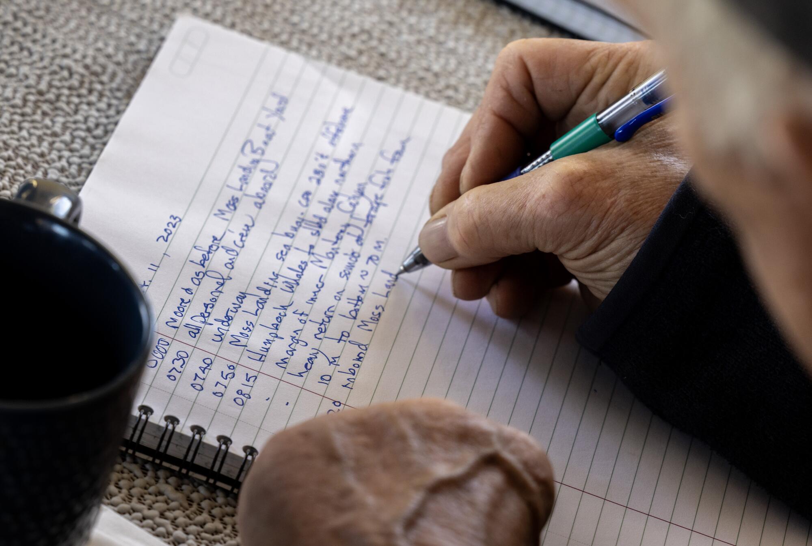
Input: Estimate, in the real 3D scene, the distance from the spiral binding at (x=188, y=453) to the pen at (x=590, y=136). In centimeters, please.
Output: 16.5 centimetres.
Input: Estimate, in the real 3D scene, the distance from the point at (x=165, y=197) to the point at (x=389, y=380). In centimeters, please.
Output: 10.5 centimetres.
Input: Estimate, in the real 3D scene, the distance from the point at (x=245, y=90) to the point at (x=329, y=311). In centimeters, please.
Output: 10.6 centimetres.
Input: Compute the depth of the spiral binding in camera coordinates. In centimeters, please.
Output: 31.8 centimetres.
